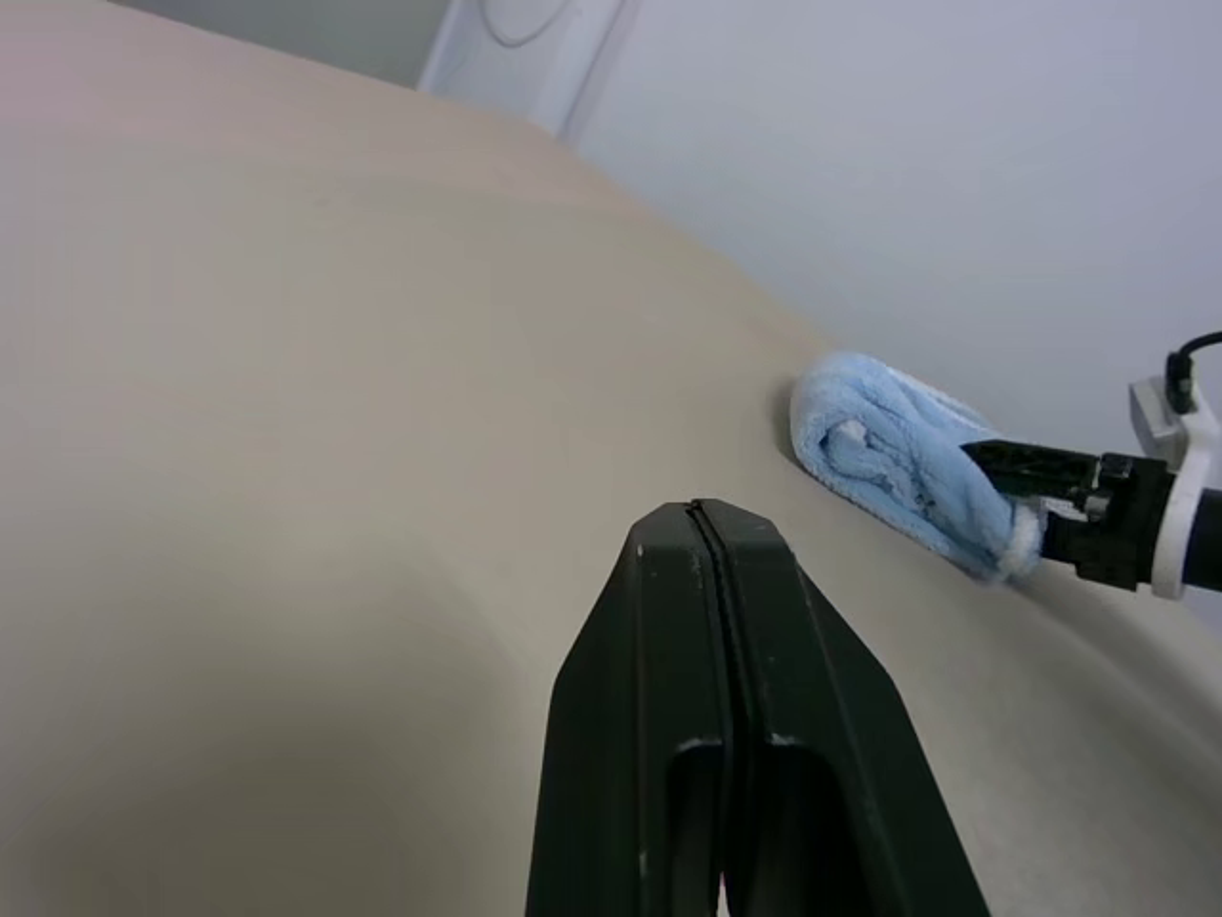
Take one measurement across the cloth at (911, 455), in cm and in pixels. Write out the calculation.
Actual size ~ 14.0 cm
Endpoints: (796, 386), (1041, 534)
Apparent size = sqrt((1041 - 796)**2 + (534 - 386)**2) = 286 px
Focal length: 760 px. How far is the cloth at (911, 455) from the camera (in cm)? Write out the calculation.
Depth = focal length * actual size / apparent size = 760 * 14.0 / 286 = 37.2 cm
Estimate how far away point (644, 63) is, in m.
0.820
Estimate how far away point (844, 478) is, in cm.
38.2
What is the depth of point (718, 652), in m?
0.065
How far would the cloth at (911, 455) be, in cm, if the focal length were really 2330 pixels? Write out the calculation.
Depth = focal length * actual size / apparent size = 2330 * 14.0 / 286 = 114.1 cm
